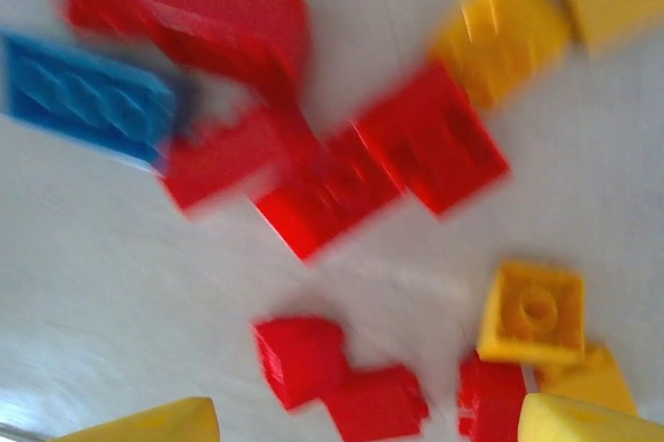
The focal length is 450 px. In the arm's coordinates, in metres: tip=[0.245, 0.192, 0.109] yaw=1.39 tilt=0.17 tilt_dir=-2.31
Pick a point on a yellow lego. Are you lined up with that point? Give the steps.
Yellow lego: at (533, 314)
Spot straight below the gripper: (400, 250)
Offset right in the picture ≈ 0.052 m
Offset up in the picture ≈ -0.017 m
Picture right, in the arm's axes = (cos(yaw), sin(yaw)) = (cos(1.39), sin(1.39)) = (0.180, 0.984)
Picture up, in the arm's axes = (-sin(yaw), cos(yaw)) = (-0.984, 0.180)
Move = offset right * picture right + offset up * picture up = 0.052 * (0.180, 0.984) + (-0.017) * (-0.984, 0.180) = (0.026, 0.048) m
New position = tip + move = (0.245, 0.192) + (0.026, 0.048) = (0.271, 0.240) m
Length of the move = sqrt(0.026^2 + 0.048^2) = 0.055 m
Lined up (within 0.02 m)? 0.055 >= 0.02, so no
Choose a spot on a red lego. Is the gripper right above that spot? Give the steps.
Red lego: at (424, 132)
Spot straight below the gripper: (400, 250)
Offset right in the picture ≈ 0.009 m
Offset up in the picture ≈ 0.050 m
Picture right, in the arm's axes = (cos(yaw), sin(yaw)) = (cos(1.39), sin(1.39)) = (0.180, 0.984)
Picture up, in the arm's axes = (-sin(yaw), cos(yaw)) = (-0.984, 0.180)
Move = offset right * picture right + offset up * picture up = 0.009 * (0.180, 0.984) + 0.050 * (-0.984, 0.180) = (-0.048, 0.018) m
New position = tip + move = (0.245, 0.192) + (-0.048, 0.018) = (0.197, 0.210) m
Length of the move = sqrt((-0.048)^2 + 0.018^2) = 0.051 m
Lined up (within 0.02 m)? 0.051 >= 0.02, so no
